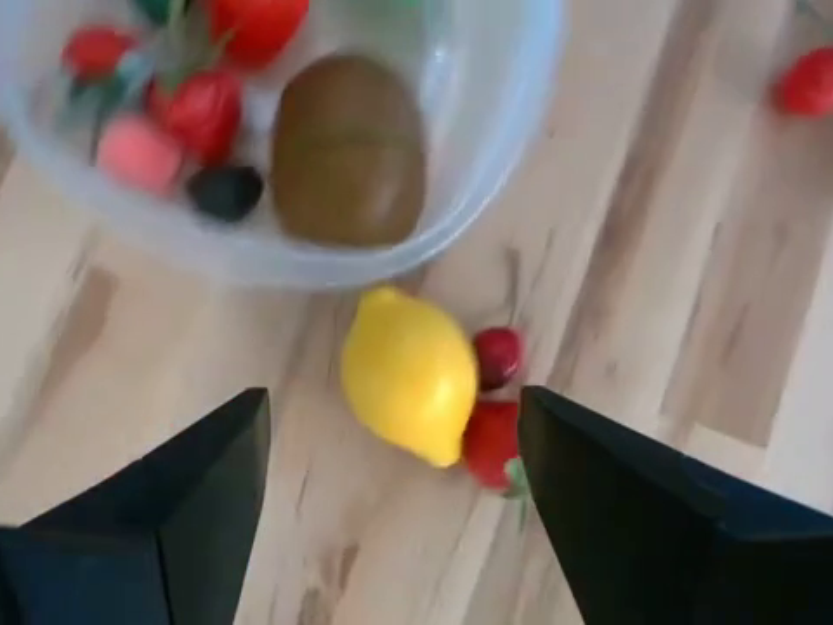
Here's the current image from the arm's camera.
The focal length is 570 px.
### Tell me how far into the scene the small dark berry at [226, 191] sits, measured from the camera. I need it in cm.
18.8 cm

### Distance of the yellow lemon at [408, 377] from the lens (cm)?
16.9 cm

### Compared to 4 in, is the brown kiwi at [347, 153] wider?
no

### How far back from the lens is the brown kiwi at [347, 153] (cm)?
16.4 cm

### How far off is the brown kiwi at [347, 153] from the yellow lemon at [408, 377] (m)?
0.068 m

